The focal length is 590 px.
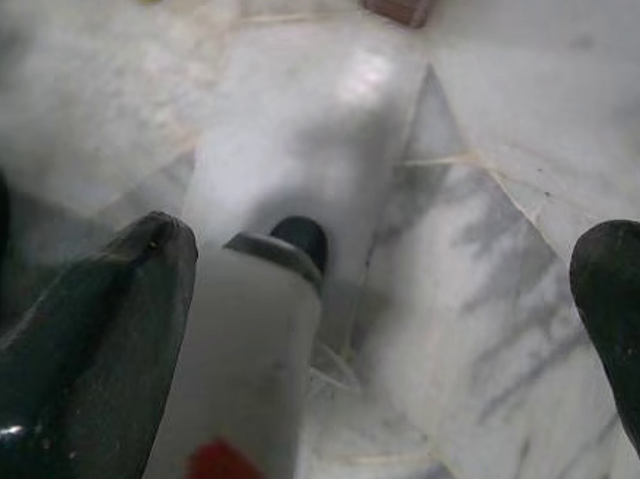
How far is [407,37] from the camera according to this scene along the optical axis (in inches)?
24.51

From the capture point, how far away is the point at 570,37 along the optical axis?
621 millimetres

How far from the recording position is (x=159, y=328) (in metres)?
0.086

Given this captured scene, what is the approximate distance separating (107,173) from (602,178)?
0.531 meters

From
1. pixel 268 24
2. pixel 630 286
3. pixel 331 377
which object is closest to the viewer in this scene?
pixel 630 286

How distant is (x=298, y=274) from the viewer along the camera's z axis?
24.9 centimetres

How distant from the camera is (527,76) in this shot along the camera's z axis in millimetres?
625

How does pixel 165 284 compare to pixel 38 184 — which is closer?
pixel 165 284

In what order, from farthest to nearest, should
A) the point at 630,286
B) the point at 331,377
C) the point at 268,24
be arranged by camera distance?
the point at 268,24, the point at 331,377, the point at 630,286

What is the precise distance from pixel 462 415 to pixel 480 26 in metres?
0.417

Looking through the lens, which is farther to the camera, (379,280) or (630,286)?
(379,280)

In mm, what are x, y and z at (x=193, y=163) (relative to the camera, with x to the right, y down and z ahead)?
(-135, -81, 633)

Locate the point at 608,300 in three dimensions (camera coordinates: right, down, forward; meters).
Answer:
(0.044, 0.009, 0.090)

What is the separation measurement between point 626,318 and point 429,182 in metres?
0.557

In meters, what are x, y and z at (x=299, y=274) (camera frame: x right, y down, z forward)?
(-0.008, 0.014, 0.252)

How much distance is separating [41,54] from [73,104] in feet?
0.205

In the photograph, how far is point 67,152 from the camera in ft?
2.077

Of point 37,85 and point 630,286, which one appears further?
point 37,85

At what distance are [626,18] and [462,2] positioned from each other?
178 millimetres

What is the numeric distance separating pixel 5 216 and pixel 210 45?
11.09 inches

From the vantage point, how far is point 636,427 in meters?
0.084

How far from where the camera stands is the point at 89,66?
2.059 ft

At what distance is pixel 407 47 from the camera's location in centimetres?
62.3
